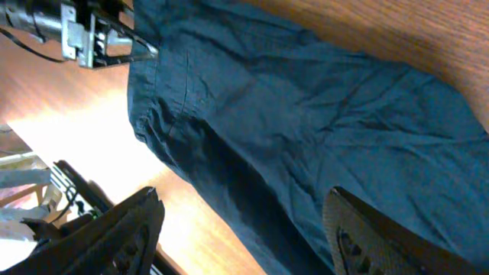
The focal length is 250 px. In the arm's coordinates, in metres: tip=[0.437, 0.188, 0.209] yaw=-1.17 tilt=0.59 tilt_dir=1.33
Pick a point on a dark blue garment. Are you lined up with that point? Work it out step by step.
Dark blue garment: pixel (279, 118)
Going straight down, the gripper lands at: (329, 154)
Gap right in the picture ≈ -0.060 m
Gap up in the picture ≈ 0.040 m
Picture right, in the arm's axes = (cos(yaw), sin(yaw)) = (cos(-1.17), sin(-1.17)) = (0.390, -0.921)
Picture up, in the arm's axes = (-sin(yaw), cos(yaw)) = (0.921, 0.390)
Move = gap right × picture right + gap up × picture up = -0.060 × (0.390, -0.921) + 0.040 × (0.921, 0.390) = (0.013, 0.071) m
Target = tip + move = (0.437, 0.188) + (0.013, 0.071) = (0.450, 0.259) m
Distance to move = √(0.013² + 0.071²) = 0.072 m
Lined up (within 0.02 m)? 0.072 ≥ 0.02, so no
